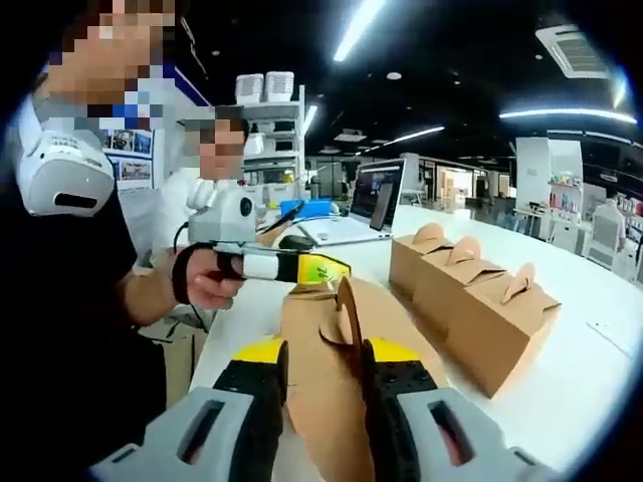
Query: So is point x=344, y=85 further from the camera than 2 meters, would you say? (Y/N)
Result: Y
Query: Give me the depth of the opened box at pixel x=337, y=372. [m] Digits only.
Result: 0.10
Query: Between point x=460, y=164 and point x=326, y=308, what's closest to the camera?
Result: point x=326, y=308
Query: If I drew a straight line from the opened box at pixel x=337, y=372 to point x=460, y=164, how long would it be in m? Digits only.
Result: 6.53
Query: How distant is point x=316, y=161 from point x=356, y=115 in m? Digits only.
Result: 1.84
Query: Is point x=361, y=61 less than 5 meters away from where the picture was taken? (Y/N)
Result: Y
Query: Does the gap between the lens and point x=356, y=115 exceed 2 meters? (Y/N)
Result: Y
